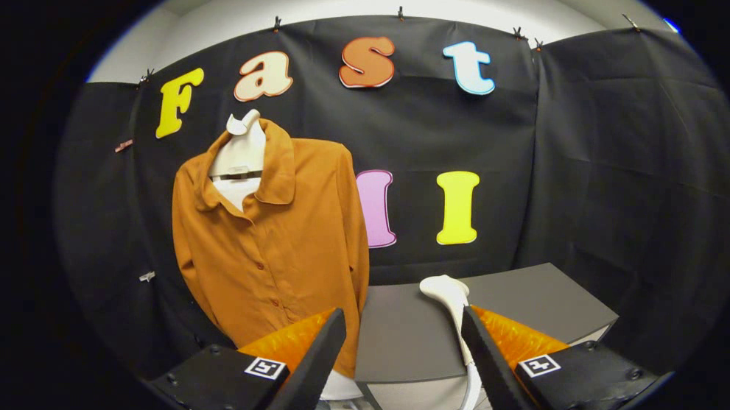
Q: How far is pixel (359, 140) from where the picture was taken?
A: 78.0 centimeters.
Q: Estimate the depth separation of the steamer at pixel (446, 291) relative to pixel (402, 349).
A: 8.8 centimeters.
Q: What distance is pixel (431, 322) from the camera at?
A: 39.4 centimeters.
